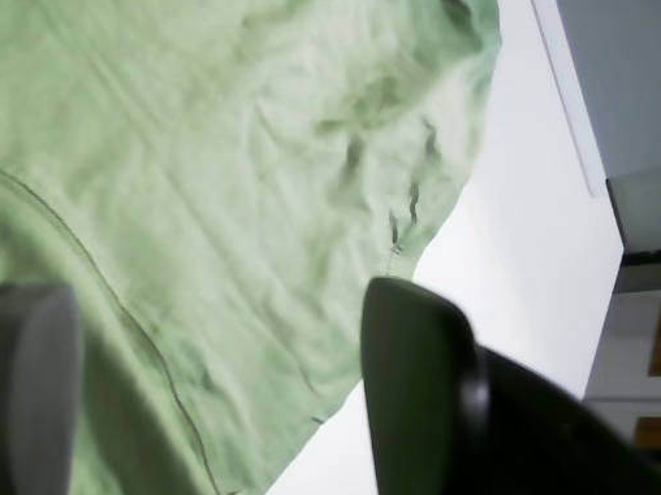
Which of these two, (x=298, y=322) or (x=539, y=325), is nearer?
(x=298, y=322)

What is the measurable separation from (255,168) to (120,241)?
88 mm

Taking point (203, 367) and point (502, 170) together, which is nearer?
point (203, 367)

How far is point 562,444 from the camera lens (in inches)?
2.94

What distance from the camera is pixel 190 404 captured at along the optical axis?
0.904 feet

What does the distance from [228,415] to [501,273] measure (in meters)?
0.343

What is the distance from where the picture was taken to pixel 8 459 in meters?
0.075

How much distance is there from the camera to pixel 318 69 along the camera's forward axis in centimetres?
37.5

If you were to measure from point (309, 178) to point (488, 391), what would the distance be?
28.2cm

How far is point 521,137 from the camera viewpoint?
2.074ft

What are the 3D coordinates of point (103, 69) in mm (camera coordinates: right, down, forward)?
(-84, -66, 263)

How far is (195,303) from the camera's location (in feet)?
0.946

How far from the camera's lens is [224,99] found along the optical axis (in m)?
0.315

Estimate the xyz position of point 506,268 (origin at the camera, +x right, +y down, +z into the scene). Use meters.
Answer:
(0.134, 0.019, 0.591)

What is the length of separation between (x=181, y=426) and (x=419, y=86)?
0.276m

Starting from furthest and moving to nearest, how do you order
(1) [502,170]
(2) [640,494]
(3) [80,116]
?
(1) [502,170] → (3) [80,116] → (2) [640,494]

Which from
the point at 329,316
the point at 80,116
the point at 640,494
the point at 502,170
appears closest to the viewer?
the point at 640,494

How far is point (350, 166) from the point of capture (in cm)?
39.0

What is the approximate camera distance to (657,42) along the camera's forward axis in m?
0.734

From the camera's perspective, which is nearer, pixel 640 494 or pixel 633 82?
pixel 640 494

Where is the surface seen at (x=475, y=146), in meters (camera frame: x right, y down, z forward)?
(0.094, -0.066, 0.515)

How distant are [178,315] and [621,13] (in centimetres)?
59.8

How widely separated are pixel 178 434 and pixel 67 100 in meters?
0.128
